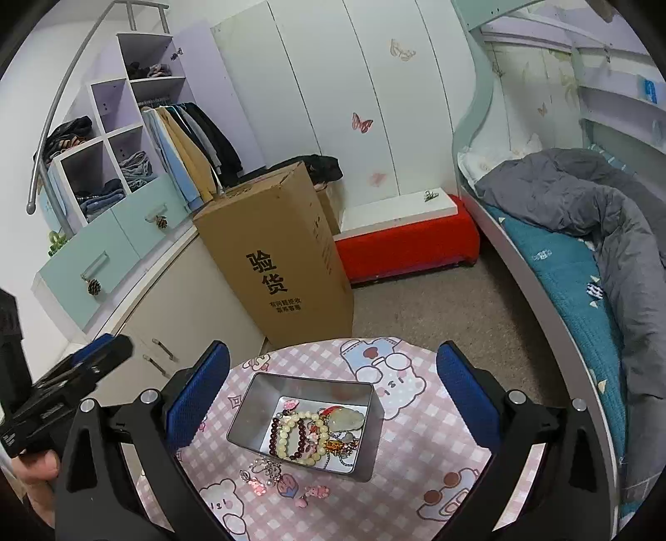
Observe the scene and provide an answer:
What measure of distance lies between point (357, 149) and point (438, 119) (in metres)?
0.508

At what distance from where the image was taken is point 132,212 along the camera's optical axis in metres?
0.734

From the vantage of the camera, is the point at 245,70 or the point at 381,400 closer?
the point at 381,400

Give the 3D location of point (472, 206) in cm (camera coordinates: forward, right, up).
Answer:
(120.2, 75.4, 35.1)

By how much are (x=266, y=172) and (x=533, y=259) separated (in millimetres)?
1343

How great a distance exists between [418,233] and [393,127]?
615mm

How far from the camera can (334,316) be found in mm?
1163

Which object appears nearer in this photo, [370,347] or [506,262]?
[370,347]

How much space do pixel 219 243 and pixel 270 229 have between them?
0.797 ft

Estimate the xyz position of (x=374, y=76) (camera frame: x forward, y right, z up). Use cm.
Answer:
(107.2, 22.7, 104.5)

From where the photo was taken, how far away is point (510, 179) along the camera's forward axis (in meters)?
0.953

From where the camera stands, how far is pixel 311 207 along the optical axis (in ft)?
3.370

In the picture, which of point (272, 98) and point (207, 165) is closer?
point (207, 165)

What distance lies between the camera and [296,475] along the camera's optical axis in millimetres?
219

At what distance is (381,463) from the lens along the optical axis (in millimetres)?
208

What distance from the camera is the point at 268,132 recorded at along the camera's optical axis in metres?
1.316

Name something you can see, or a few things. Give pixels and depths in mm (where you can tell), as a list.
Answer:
- pink checked cloth (421,450): 206 mm
- tall cardboard box (283,258): 982 mm
- silver chain (275,479)
- grey duvet (583,208)
- red bench (408,246): 1284 mm
- grey metal tin (366,433): 193 mm

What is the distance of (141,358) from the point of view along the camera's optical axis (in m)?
0.605
